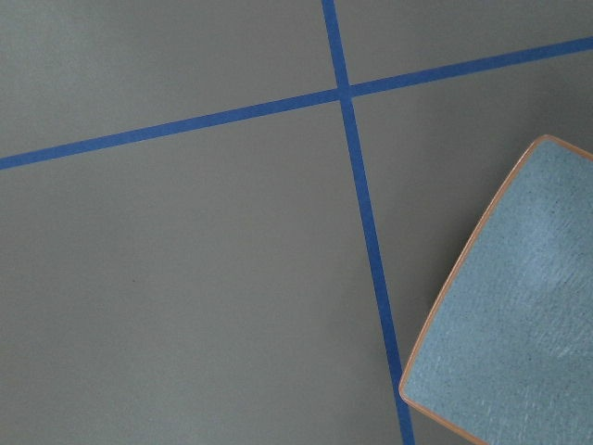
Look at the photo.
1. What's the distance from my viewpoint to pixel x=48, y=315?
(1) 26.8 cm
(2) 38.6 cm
(2) 38.6 cm
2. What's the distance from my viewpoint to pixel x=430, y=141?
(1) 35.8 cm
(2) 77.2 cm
(1) 35.8 cm
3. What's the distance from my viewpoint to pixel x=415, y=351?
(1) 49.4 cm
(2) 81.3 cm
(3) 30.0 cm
(3) 30.0 cm
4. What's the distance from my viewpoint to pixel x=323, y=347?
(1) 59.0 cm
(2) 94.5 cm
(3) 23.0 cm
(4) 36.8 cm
(4) 36.8 cm
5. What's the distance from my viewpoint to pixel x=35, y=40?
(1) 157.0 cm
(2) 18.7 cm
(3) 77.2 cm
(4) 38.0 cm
(4) 38.0 cm
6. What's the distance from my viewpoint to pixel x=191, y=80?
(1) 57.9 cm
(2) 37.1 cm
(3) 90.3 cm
(2) 37.1 cm
